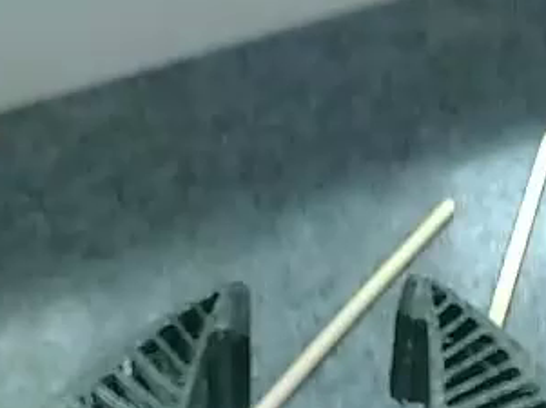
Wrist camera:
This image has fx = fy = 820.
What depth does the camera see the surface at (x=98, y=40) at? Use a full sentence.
The scene depth at the surface at (x=98, y=40) is 36.1 centimeters.
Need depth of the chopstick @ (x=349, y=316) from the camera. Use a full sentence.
The estimated depth of the chopstick @ (x=349, y=316) from the camera is 29.1 centimeters.
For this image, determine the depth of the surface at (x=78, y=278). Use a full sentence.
Relative to the camera, the surface at (x=78, y=278) sits at a depth of 32.0 centimeters.
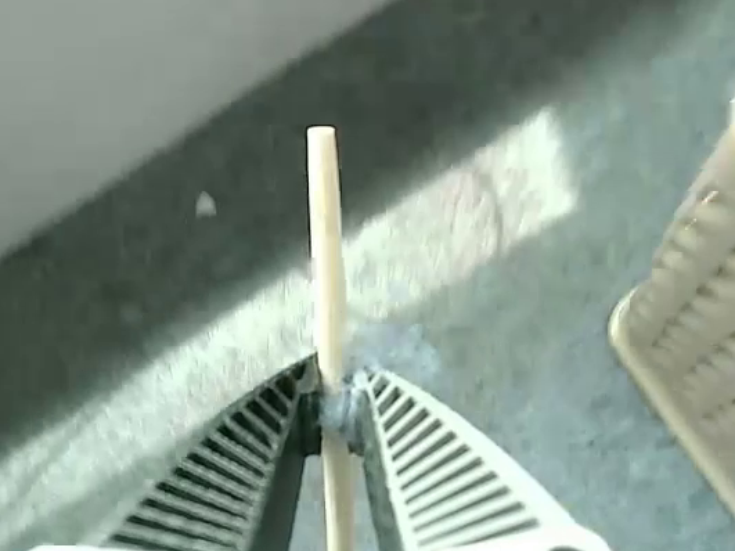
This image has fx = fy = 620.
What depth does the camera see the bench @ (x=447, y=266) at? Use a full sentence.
The scene depth at the bench @ (x=447, y=266) is 30.6 centimeters.
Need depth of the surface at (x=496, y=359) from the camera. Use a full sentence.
The estimated depth of the surface at (x=496, y=359) from the camera is 28.7 centimeters.
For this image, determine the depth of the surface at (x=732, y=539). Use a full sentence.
Relative to the camera, the surface at (x=732, y=539) sits at a depth of 24.5 centimeters.
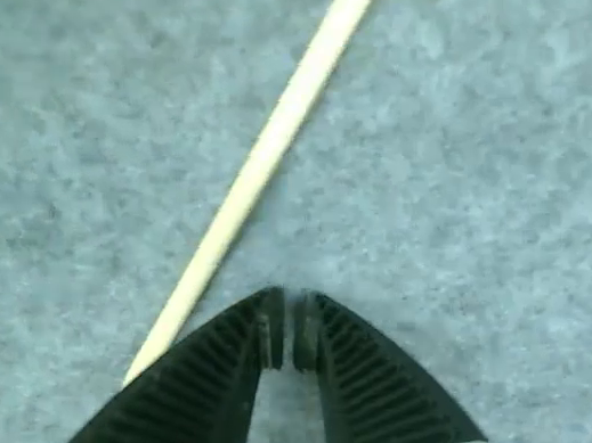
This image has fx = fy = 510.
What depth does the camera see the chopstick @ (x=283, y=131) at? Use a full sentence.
The scene depth at the chopstick @ (x=283, y=131) is 9.7 centimeters.
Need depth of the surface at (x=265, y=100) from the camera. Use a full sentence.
The estimated depth of the surface at (x=265, y=100) from the camera is 9.5 centimeters.
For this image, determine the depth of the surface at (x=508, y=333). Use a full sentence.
Relative to the camera, the surface at (x=508, y=333) sits at a depth of 11.4 centimeters.
